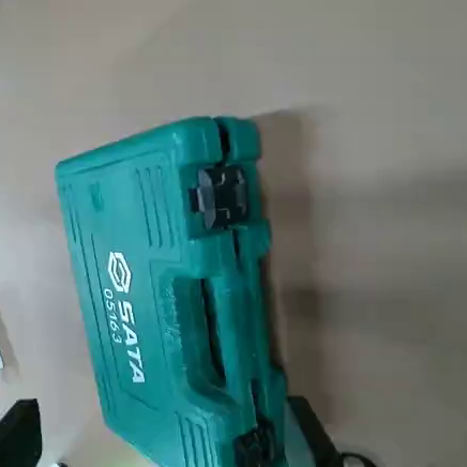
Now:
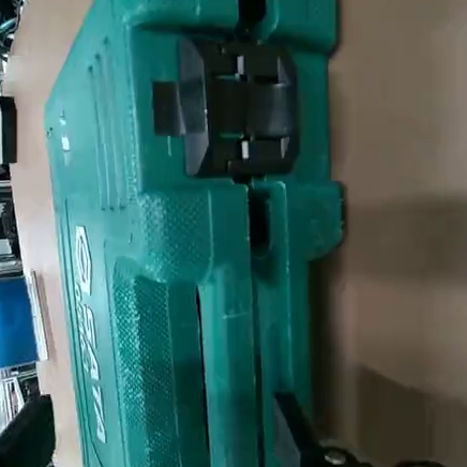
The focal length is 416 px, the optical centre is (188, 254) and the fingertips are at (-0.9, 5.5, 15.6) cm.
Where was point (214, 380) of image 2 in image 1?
[225, 321]
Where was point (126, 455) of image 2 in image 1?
[171, 375]
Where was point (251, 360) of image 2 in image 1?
[239, 310]
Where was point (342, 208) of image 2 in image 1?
[269, 232]
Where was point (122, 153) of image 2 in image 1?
[171, 220]
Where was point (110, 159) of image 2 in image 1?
[161, 221]
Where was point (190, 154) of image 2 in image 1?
[207, 220]
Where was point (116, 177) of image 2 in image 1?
[166, 230]
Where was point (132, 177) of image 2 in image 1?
[181, 232]
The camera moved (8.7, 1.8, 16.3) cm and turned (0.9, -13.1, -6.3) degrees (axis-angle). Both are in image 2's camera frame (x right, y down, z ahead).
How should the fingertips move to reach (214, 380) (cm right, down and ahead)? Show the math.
Match in image 1: (225, 321)
Lens distortion: small
With the camera's turn undone = (225, 321) rotated by (-0.9, 13.1, 6.3) degrees = (316, 340)
Shift in x = 316 - 214 = 102 px
Pixels from centre = 316 - 188 = 128 px
Depth = (focal length * move right - pixels from centre * move ahead) / shift = (416 * 8.7 - 128 * 16.3) / 102 = (3619.2 - 2086.4) / 102 = 1532.8 / 102 = 15.0 cm
Right of the camera = (x - centre x) * depth / focal length = (214 - 188) * 15.0 / 416 = 0.9 cm
Down from the camera = (y - centre y) * depth / focal length = (380 - 254) * 15.0 / 416 = 4.5 cm
Offset = (right, down, depth) - fingertips = (0.9, 4.5, 15.0) - (-0.9, 5.5, 15.6) = (1.8, -1.0, -0.6) cm
If I closed now, would that point be between the fingertips? yes
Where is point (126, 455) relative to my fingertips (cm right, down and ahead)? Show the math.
Match in image 1: (171, 375)
Lens distortion: small
With the camera's turn undone = (171, 375) rotated by (-0.9, 13.1, 6.3) degrees = (253, 386)
Shift in x = 253 - 126 = 127 px
Pixels from centre = 253 - 188 = 65 px
Depth = (focal length * move right - pixels from centre * move ahead) / shift = (416 * 8.7 - 65 * 16.3) / 127 = (3619.2 - 1059.5) / 127 = 2559.7 / 127 = 20.2 cm
Right of the camera = (x - centre x) * depth / focal length = (126 - 188) * 20.2 / 416 = -3.0 cm
Down from the camera = (y - centre y) * depth / focal length = (455 - 254) * 20.2 / 416 = 9.8 cm
Offset = (right, down, depth) - fingertips = (-3.0, 9.8, 20.2) - (-0.9, 5.5, 15.6) = (-2.1, 4.3, 4.6) cm
If I closed now, would that point be between the fingertips? no
